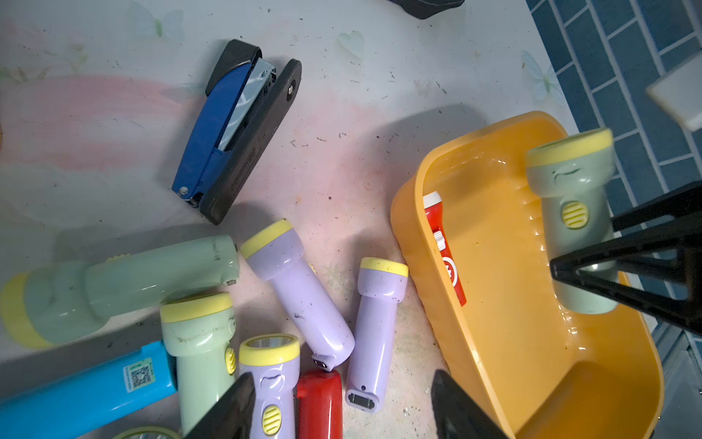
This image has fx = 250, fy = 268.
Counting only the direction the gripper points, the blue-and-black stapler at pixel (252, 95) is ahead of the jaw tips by 18.1 centimeters.
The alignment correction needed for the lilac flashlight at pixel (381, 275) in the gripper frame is 3.4 centimeters right and 4.0 centimeters down.
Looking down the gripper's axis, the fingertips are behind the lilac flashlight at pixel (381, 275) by 11.5 centimeters.
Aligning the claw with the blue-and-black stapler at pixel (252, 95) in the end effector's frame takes 7.9 centimeters left and 9.2 centimeters up.
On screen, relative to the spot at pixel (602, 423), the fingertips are higher.
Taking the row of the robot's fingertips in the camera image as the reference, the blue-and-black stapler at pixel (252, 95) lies above it.
